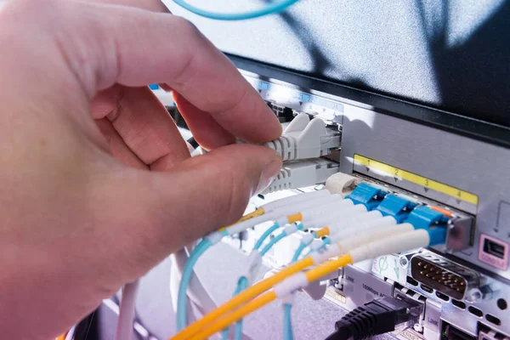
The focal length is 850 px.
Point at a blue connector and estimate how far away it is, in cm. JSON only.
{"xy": [429, 223], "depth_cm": 31.9}
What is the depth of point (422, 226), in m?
0.320
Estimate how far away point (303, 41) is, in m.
0.407
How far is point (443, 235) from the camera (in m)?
0.320
